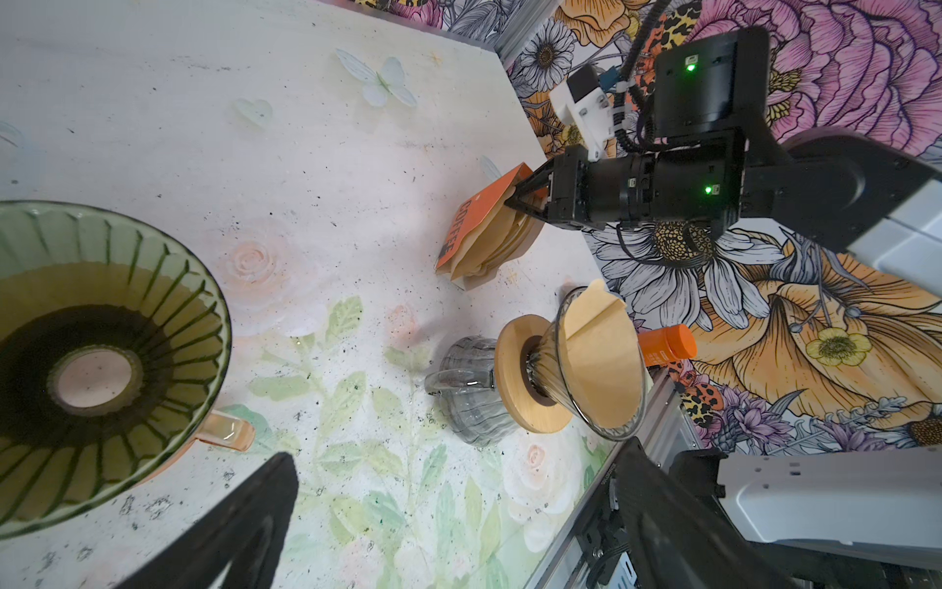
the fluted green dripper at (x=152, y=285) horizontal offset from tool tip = 0.133 metres to the left
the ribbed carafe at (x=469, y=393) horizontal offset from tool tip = 0.012 metres to the right
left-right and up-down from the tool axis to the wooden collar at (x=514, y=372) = 0.050 metres to the right, then 0.104 metres down
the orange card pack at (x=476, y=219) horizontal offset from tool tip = 0.025 metres to the right
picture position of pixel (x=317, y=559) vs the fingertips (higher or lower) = lower
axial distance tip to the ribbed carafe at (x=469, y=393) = 0.173 metres
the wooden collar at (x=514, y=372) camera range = 0.284 metres
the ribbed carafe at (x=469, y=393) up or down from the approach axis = down
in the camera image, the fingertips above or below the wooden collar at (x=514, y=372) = below
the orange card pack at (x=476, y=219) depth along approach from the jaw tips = 0.327 metres
